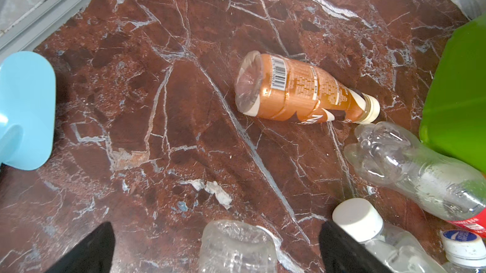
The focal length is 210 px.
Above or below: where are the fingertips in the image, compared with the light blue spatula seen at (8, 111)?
In the image, the fingertips are below the light blue spatula seen at (8, 111).
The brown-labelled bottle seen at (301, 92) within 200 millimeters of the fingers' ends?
yep
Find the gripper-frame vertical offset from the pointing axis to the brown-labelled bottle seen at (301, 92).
The TCP, moving up or down in the tool frame to center on the brown-labelled bottle seen at (301, 92), needs to go 2.2 centimeters up.
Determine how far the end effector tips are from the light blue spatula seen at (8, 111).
The light blue spatula seen at (8, 111) is 20.2 centimeters away.
